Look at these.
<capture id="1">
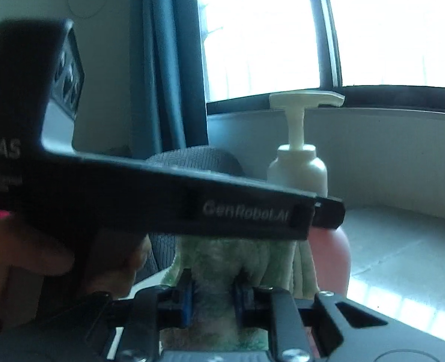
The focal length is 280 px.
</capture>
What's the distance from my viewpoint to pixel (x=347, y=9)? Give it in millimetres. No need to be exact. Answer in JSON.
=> {"value_mm": 865}
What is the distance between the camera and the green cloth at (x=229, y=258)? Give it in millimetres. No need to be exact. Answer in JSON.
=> {"value_mm": 114}
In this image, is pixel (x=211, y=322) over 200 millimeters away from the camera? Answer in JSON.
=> {"value": false}
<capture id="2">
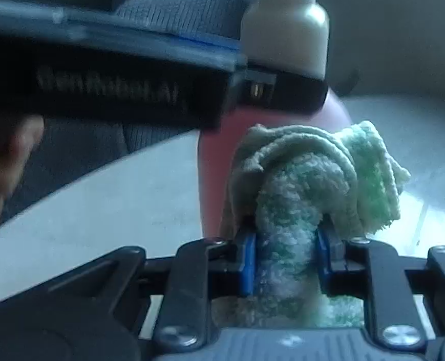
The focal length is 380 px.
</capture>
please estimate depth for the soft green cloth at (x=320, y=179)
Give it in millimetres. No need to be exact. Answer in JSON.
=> {"value_mm": 111}
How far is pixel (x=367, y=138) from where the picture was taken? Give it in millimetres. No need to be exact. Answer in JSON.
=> {"value_mm": 129}
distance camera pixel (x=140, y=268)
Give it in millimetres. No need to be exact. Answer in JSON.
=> {"value_mm": 92}
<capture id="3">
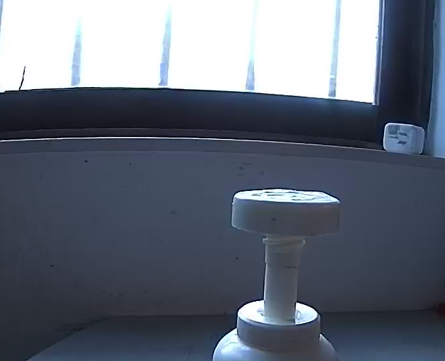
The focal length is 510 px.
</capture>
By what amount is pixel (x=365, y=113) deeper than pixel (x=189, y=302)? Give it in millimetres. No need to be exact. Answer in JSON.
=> {"value_mm": 245}
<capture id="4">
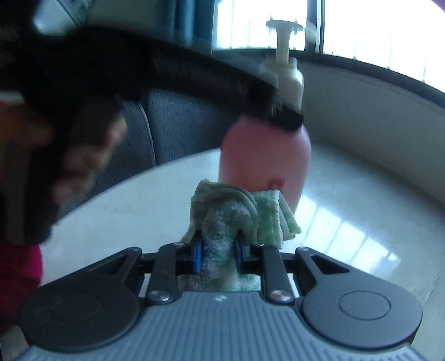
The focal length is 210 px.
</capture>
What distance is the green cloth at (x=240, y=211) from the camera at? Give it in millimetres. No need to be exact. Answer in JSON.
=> {"value_mm": 123}
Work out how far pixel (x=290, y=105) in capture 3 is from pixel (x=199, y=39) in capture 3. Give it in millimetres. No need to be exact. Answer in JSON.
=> {"value_mm": 236}
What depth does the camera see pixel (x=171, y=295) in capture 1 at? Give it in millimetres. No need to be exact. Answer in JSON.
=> {"value_mm": 97}
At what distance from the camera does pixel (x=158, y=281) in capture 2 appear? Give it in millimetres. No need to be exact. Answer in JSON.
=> {"value_mm": 91}
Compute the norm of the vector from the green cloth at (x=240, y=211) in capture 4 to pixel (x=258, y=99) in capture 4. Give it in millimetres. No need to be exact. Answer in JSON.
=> {"value_mm": 67}
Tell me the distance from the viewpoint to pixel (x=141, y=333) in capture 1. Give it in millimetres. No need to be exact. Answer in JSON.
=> {"value_mm": 64}
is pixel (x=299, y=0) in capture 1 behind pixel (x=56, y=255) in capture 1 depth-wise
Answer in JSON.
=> {"value": true}
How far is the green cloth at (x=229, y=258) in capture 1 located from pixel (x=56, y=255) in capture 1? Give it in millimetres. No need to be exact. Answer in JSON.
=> {"value_mm": 72}
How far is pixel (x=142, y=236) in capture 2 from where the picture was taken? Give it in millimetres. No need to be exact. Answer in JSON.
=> {"value_mm": 362}
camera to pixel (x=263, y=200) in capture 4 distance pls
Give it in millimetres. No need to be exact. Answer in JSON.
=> {"value_mm": 135}
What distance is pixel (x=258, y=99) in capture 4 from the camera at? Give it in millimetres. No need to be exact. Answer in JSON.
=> {"value_mm": 111}
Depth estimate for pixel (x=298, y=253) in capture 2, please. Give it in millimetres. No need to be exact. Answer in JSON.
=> {"value_mm": 106}
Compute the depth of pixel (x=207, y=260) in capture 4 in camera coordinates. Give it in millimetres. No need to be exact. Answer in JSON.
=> {"value_mm": 113}
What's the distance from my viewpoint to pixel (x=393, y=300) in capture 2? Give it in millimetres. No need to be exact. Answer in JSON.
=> {"value_mm": 69}
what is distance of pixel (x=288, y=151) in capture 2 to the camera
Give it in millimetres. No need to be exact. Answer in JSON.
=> {"value_mm": 117}
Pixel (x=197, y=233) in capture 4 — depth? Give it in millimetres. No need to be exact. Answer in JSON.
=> {"value_mm": 126}
